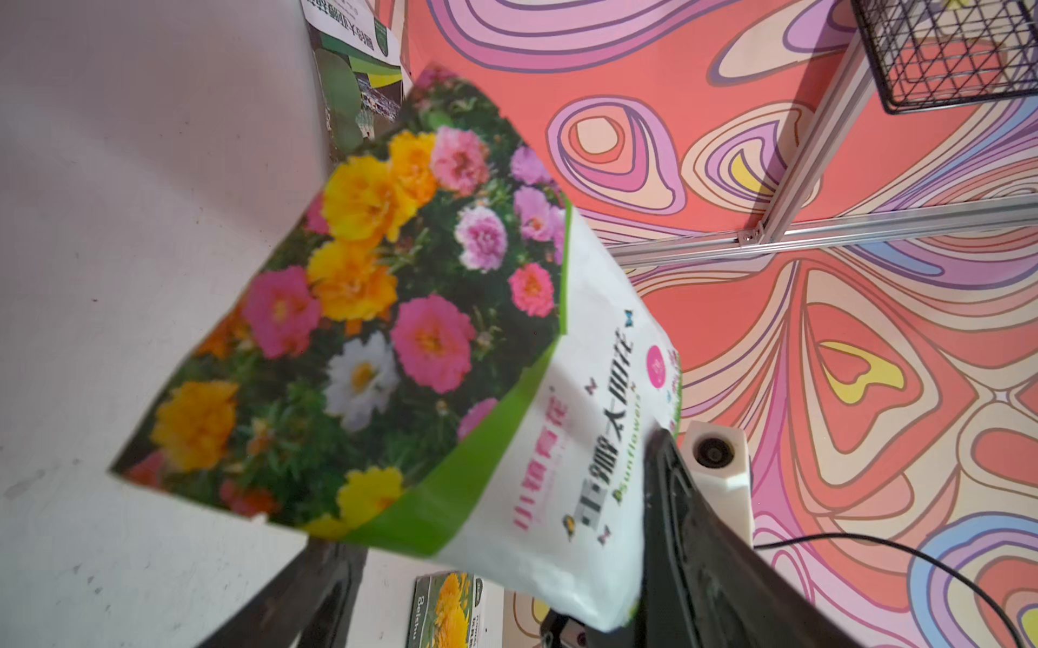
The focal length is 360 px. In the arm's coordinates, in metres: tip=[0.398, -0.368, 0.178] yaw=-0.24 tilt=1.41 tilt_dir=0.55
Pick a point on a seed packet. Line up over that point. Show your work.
Seed packet: at (392, 314)
Where the gripper would land: (89, 503)
Error right in the image ~ -0.038 m (measured parallel to the ground, though from here the point appears right of the landing spot)
Error up in the image ~ 0.044 m
Image right, in the arm's axes = (cos(yaw), sin(yaw)) = (cos(-0.24), sin(-0.24)) = (0.971, -0.238)
Image up, in the arm's axes = (-sin(yaw), cos(yaw)) = (0.238, 0.971)
Move = error right * image right + error up * image up = -0.038 * (0.971, -0.238) + 0.044 * (0.238, 0.971) = (-0.026, 0.052) m
New position = tip + move = (0.398, -0.368) + (-0.026, 0.052) = (0.372, -0.316) m
Length of the move = sqrt((-0.026)**2 + 0.052**2) = 0.058 m
Lined up already (within 0.02 m)? 0.058 >= 0.02, so no
